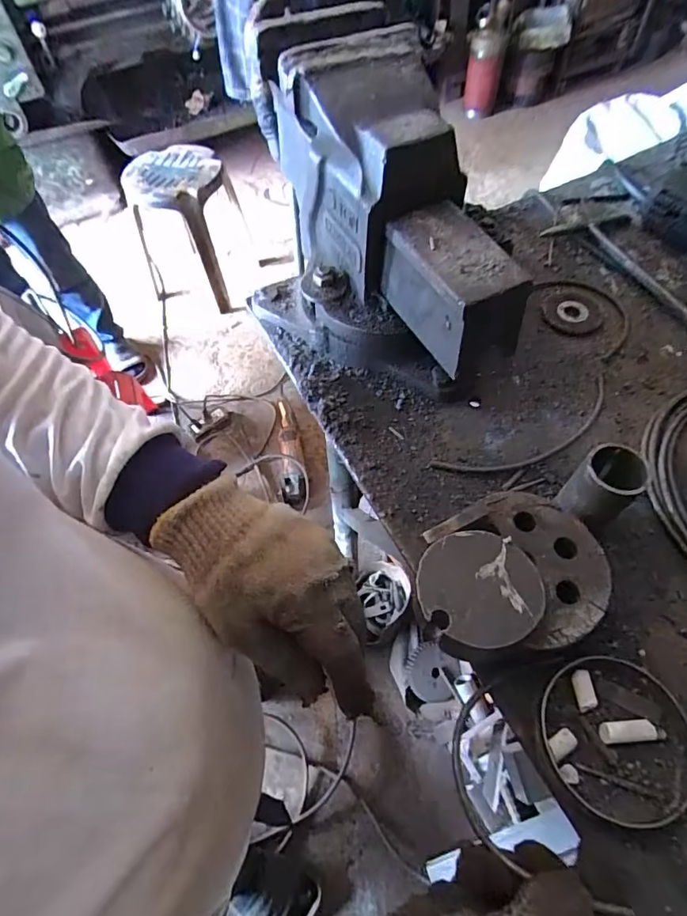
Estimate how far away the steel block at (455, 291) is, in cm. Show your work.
Opposite edges: (400, 218), (511, 352)
Physical size ≈ 14.1 cm
Apparent size = √((511 − 400)² + (352 − 218)²) = 174 px
Focal length ≈ 490 px
Distance from the camera = focal length × physical size / apparent size = 490 × 14.1 / 174 = 39.7 cm
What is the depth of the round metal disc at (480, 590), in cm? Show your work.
Opposite edges: (416, 592), (546, 593)
Physical size ≈ 7.7 cm
Apparent size = √((546 − 416)² + (593 − 592)²) = 130 px
Distance from the camera = focal length × physical size / apparent size = 490 × 7.7 / 130 = 29.0 cm
